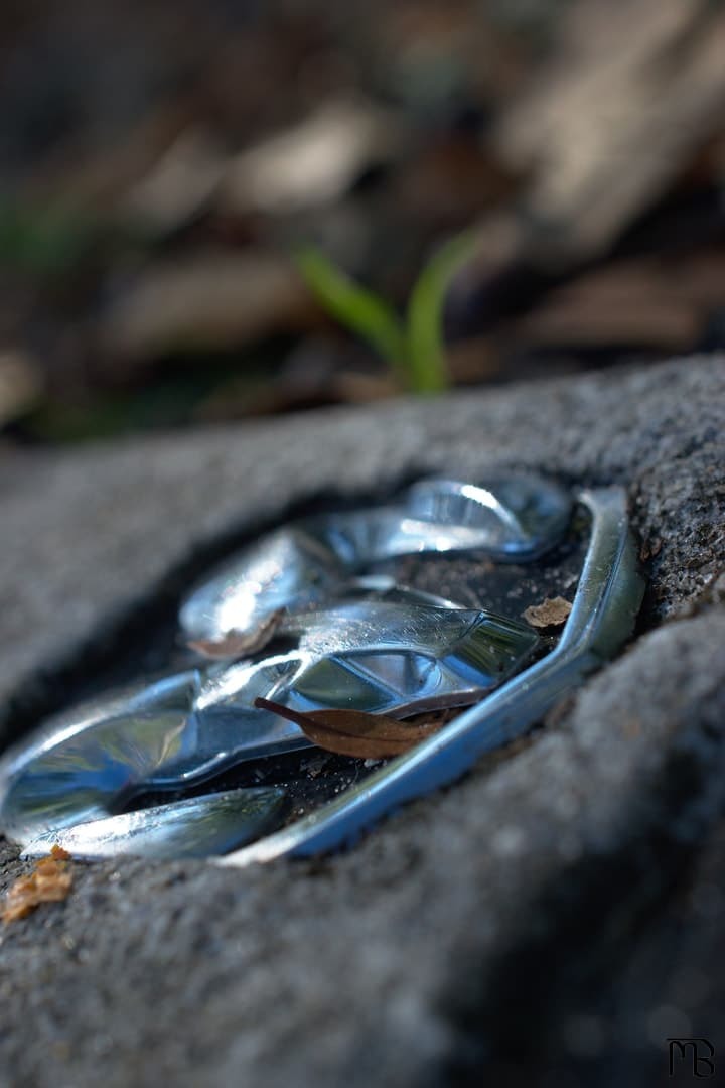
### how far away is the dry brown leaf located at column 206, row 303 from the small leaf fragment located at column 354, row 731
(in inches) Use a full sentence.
A straight line from the small leaf fragment located at column 354, row 731 to the dry brown leaf located at column 206, row 303 would be 8 in long.

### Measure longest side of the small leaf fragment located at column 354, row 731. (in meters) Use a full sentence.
The physical length of the small leaf fragment located at column 354, row 731 comes to roughly 0.02 m.

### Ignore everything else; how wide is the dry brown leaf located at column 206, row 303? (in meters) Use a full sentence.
In reality, the dry brown leaf located at column 206, row 303 is 0.02 m wide.

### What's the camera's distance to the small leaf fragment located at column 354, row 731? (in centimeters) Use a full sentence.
The small leaf fragment located at column 354, row 731 appears at a camera distance of 15 cm.

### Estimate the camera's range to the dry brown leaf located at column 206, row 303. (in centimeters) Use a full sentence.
In this image, the depth of the dry brown leaf located at column 206, row 303 is roughly 35 cm.

